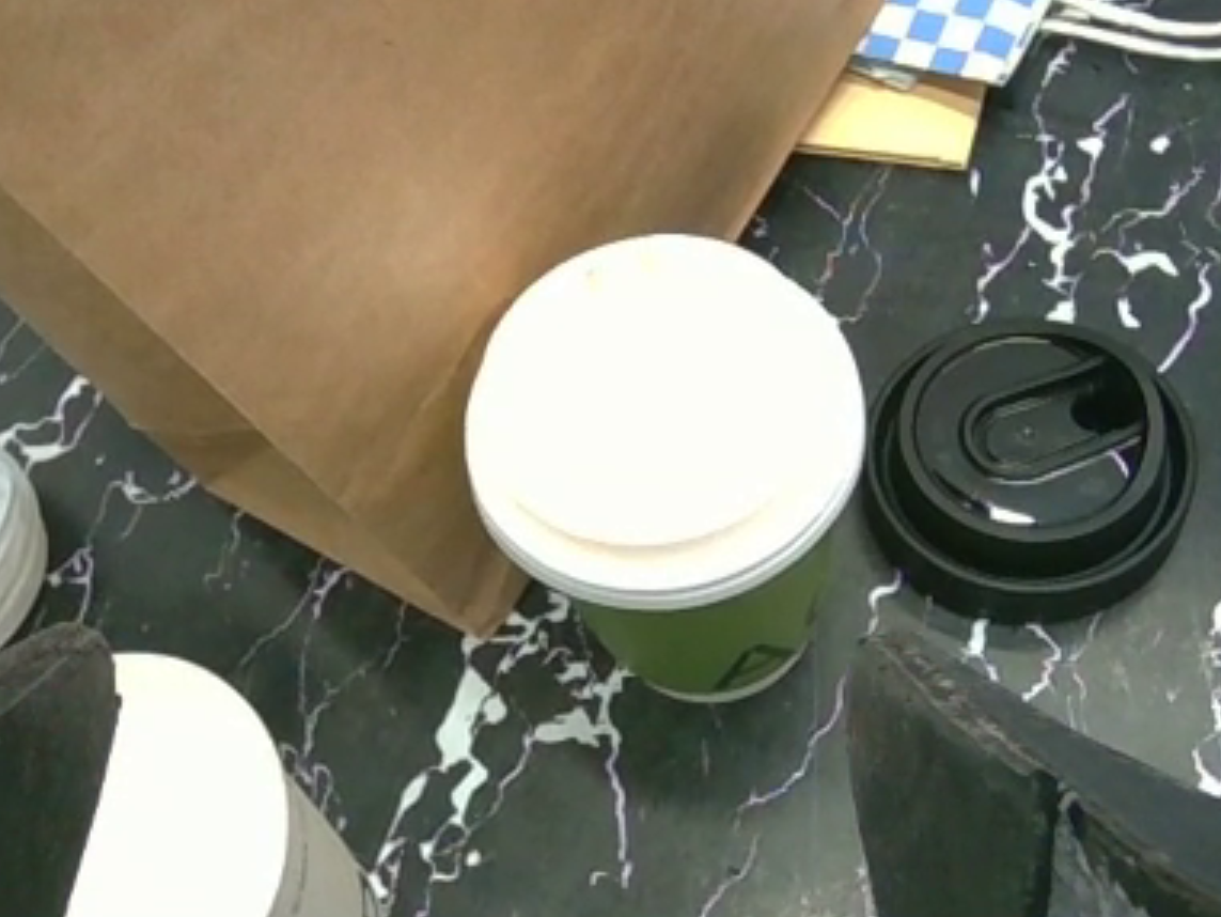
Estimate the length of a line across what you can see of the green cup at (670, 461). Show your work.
Physical span ≈ 8.6 cm
Edge pixels: (467, 402), (843, 512)
Span in the image = √((843 − 467)² + (512 − 402)²) = 392 px
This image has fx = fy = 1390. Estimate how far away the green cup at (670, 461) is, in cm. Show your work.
Depth = focal length × physical span / span in the image = 1390 × 8.6 / 392 = 30.5 cm
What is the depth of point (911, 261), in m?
0.449
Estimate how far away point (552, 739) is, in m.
0.398
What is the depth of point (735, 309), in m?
0.312
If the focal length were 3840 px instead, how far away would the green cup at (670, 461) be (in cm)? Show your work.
Depth = focal length × physical span / span in the image = 3840 × 8.6 / 392 = 84.2 cm
